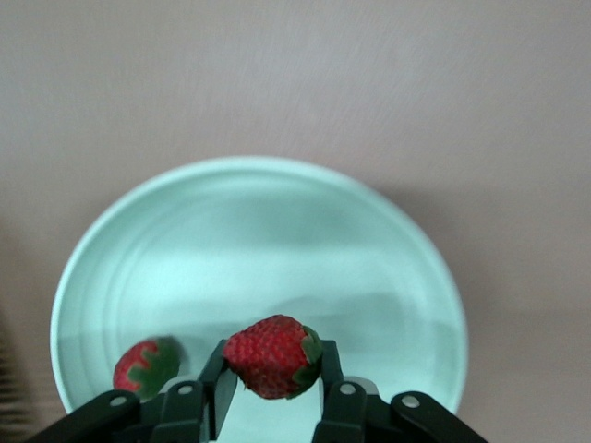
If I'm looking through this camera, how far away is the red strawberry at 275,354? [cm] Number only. 13.5
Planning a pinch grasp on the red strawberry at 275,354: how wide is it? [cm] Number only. 3.4
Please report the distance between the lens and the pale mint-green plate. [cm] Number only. 17.8
